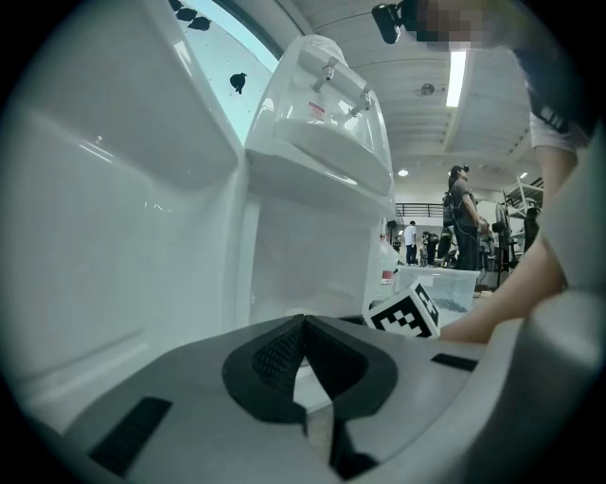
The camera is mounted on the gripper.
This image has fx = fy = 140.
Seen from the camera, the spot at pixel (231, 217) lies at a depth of one hundred twenty-seven millimetres.
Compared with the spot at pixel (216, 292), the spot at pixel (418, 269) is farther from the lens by nine hundred eighty-eight millimetres.
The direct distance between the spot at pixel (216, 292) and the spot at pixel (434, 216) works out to eight thousand one hundred sixty-one millimetres.
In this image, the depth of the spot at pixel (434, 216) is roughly five thousand two hundred fourteen millimetres.
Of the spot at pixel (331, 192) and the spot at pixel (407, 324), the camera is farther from the spot at pixel (331, 192).
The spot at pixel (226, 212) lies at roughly one hundred twenty-two millimetres from the camera.
